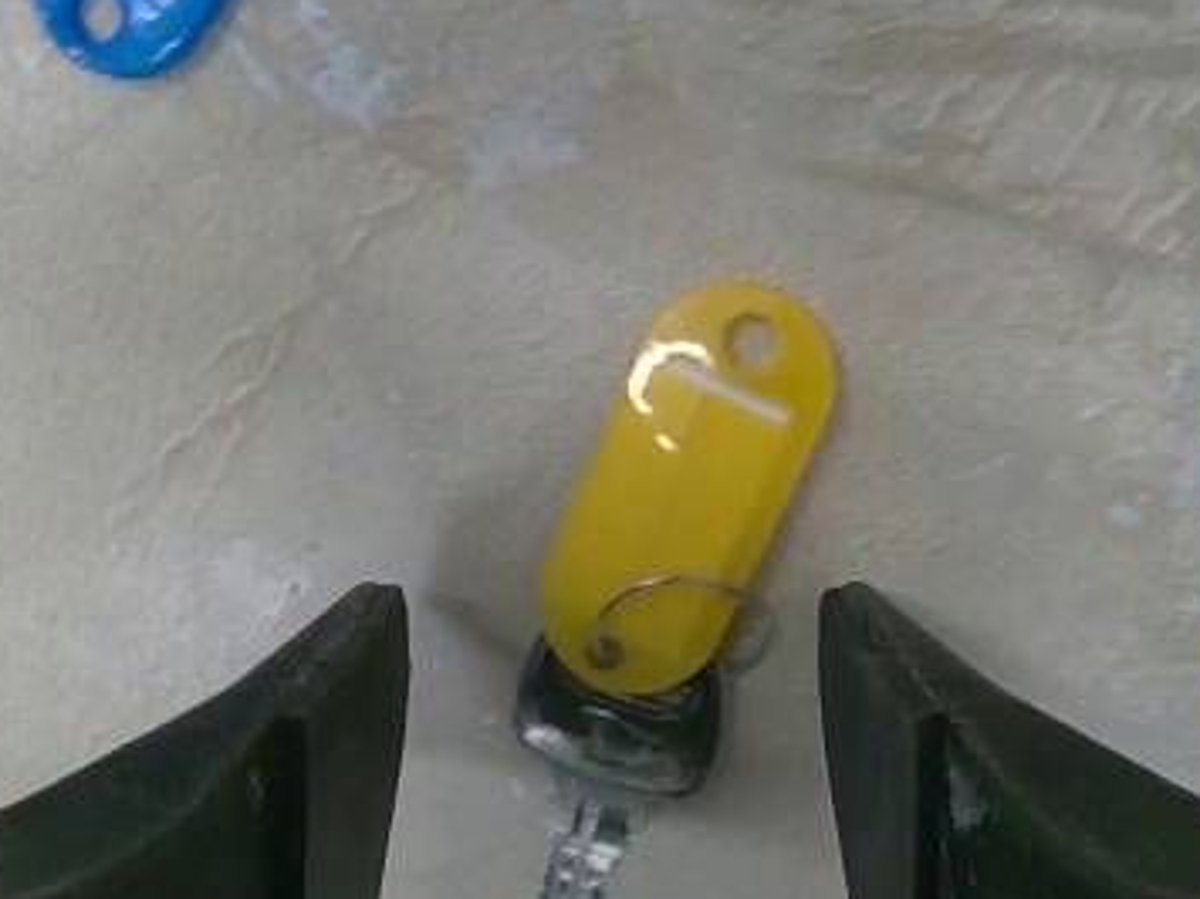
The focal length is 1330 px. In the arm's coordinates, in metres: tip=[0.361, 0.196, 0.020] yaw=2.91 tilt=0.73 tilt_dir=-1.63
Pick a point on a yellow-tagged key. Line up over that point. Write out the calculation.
Yellow-tagged key: pixel (721, 410)
Where the gripper would land: (612, 607)
Error right in the picture: about 0.012 m
Error up in the picture: about 0.022 m
Picture right, in the arm's axes = (cos(yaw), sin(yaw)) = (cos(2.91), sin(2.91)) = (-0.973, 0.230)
Picture up, in the arm's axes = (-sin(yaw), cos(yaw)) = (-0.230, -0.973)
Move = error right * picture right + error up * picture up = 0.012 * (-0.973, 0.230) + 0.022 * (-0.230, -0.973) = (-0.017, -0.019) m
New position = tip + move = (0.361, 0.196) + (-0.017, -0.019) = (0.344, 0.177) m
Distance to move = sqrt((-0.017)^2 + (-0.019)^2) = 0.025 m
Lined up already (within 0.02 m)? 0.025 >= 0.02, so no
